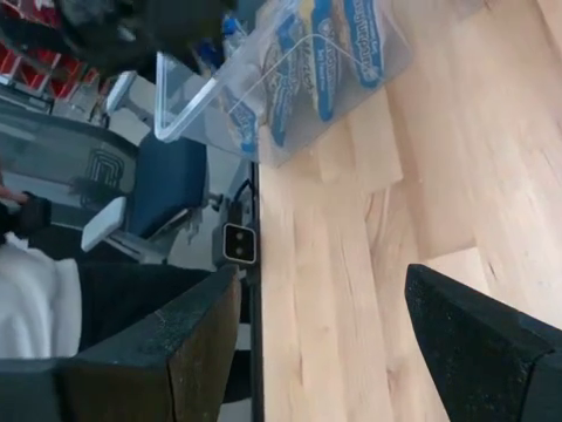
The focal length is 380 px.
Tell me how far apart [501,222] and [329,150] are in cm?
20.0

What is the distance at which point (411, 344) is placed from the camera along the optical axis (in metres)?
0.289

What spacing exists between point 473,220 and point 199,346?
0.265 meters

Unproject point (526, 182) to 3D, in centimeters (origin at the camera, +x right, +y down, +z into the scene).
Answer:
(17.3, -2.0, 26.1)

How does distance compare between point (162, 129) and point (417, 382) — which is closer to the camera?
point (417, 382)

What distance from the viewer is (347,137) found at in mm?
404

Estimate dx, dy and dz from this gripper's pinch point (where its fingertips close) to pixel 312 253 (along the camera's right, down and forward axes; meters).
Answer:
(0.019, 0.025, 0.285)

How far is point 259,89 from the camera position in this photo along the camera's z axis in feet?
1.183

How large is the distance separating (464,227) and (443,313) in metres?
0.226

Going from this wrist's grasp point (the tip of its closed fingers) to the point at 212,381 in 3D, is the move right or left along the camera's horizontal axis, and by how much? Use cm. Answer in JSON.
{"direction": "left", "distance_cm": 2.8}

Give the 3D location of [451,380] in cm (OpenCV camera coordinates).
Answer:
(3.7, 3.7, 8.1)

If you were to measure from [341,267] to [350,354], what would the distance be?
0.078 meters

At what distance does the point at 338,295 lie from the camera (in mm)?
353

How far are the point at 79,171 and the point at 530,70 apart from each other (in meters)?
1.581

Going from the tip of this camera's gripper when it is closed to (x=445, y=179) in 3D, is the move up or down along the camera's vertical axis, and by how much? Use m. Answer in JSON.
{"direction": "up", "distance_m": 0.045}

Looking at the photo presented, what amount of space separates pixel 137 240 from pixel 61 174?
42.1cm

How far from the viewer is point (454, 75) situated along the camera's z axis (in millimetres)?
327

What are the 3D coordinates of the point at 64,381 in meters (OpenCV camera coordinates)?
(-0.020, 0.016, 0.035)

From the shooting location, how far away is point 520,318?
7.0 cm

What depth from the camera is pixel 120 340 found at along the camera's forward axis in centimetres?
6.4

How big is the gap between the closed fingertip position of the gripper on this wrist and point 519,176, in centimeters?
22.7

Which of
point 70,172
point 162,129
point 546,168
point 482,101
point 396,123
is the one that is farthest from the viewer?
point 70,172

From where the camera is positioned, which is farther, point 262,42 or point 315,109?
point 315,109

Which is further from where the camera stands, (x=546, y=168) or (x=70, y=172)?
(x=70, y=172)

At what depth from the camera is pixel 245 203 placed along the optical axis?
0.486 m

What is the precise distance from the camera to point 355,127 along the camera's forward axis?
398 mm

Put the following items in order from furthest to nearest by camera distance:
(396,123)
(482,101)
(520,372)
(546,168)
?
(396,123) > (482,101) > (546,168) > (520,372)
